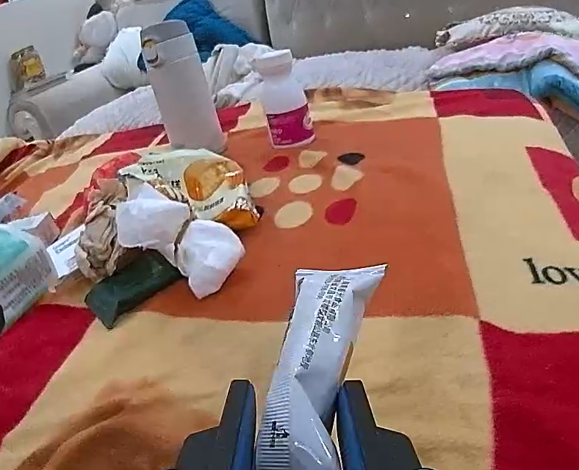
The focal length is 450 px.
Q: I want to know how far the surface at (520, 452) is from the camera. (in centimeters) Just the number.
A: 14.8
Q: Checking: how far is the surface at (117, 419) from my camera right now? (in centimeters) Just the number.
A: 21.5
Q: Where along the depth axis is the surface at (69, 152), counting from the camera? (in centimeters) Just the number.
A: 77.3
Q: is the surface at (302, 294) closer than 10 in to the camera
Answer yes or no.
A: Yes
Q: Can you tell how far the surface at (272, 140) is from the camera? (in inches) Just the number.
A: 20.0
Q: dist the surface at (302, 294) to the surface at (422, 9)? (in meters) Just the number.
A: 1.582
